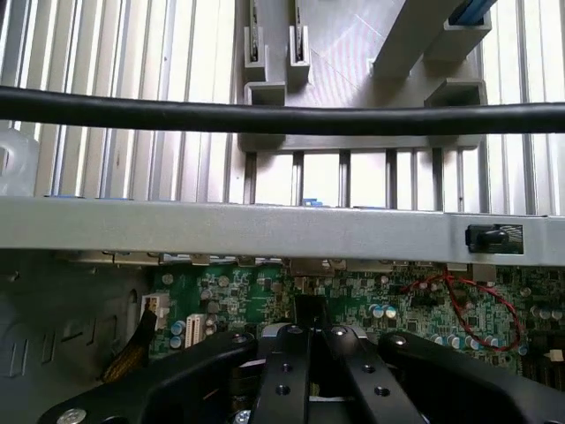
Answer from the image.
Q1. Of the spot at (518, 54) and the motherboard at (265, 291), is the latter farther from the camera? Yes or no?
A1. No.

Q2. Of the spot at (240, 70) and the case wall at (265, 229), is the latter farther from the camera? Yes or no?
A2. No.

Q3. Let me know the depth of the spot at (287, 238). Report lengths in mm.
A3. About 111mm.

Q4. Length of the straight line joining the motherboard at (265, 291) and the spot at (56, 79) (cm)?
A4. About 25.6cm.

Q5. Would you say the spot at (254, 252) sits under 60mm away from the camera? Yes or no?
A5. No.

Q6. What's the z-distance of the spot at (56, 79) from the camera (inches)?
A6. About 11.7in.

